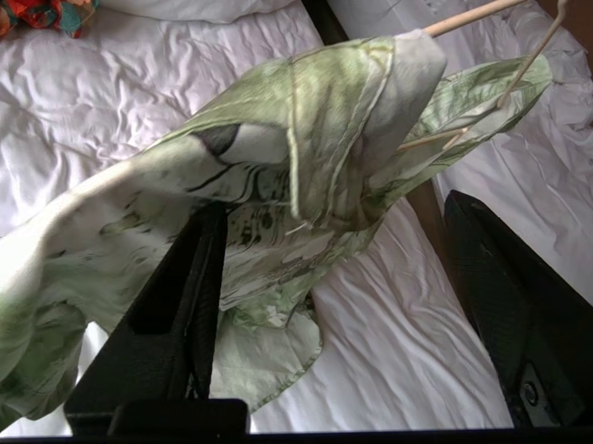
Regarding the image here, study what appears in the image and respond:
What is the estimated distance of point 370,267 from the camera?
0.739 m

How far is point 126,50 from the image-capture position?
2.349 feet

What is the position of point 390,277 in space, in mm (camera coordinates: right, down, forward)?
(180, 107, 755)

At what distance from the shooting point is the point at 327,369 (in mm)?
601

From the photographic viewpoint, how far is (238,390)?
1.726ft

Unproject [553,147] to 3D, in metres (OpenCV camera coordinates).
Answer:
(0.923, -0.269, 1.408)

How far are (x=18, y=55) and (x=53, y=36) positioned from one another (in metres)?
0.070

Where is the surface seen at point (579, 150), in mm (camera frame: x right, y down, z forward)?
(1070, -270, 1479)

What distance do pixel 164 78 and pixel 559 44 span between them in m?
1.508

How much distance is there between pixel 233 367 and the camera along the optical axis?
53.4 cm

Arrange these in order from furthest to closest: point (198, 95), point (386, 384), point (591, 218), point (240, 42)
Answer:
point (591, 218), point (240, 42), point (198, 95), point (386, 384)

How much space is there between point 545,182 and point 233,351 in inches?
46.77

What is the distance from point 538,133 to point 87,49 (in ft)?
4.604

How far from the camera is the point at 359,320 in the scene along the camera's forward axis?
67.4 centimetres

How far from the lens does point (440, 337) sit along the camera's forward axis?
2.432 feet

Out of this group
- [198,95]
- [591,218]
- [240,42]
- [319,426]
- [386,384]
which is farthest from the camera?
[591,218]

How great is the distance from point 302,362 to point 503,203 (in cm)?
95.0

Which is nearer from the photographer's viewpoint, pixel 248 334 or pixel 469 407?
pixel 248 334

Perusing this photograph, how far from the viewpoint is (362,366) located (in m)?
0.634

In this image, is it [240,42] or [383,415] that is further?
[240,42]

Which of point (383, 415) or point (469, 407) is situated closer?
point (383, 415)

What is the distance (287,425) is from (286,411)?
0.057ft

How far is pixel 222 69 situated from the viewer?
0.809 metres
